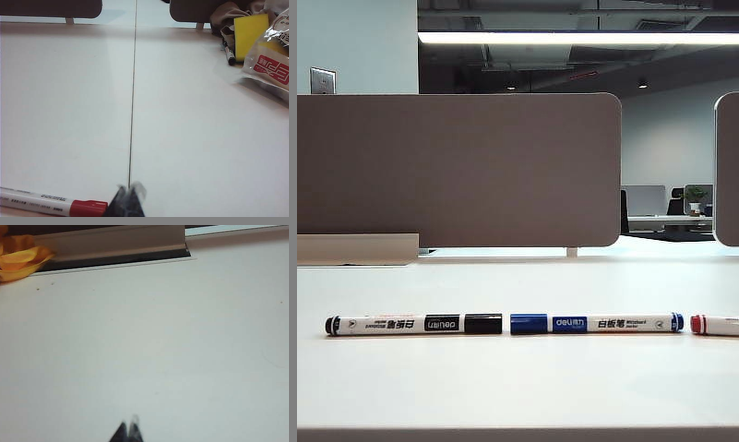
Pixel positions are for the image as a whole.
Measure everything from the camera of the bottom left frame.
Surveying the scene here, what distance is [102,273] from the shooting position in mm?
515

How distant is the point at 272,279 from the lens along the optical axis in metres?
0.412

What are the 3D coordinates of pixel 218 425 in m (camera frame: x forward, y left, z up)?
(0.215, -0.066, -0.082)

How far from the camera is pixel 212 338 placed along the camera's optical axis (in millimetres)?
309

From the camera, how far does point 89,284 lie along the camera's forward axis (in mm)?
481

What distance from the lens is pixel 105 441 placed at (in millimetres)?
218

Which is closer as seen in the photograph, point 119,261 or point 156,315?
point 156,315

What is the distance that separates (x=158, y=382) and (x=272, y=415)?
0.112 meters

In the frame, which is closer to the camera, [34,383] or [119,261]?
[34,383]

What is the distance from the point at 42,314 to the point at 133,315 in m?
0.156

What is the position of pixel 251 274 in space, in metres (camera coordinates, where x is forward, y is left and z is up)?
(0.433, -0.192, 0.105)

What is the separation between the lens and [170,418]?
0.227m

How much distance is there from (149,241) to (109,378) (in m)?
0.428

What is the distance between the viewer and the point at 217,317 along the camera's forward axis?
344mm

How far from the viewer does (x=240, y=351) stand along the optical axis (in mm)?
284

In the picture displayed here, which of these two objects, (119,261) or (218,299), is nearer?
(218,299)

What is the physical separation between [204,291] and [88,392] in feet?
0.832

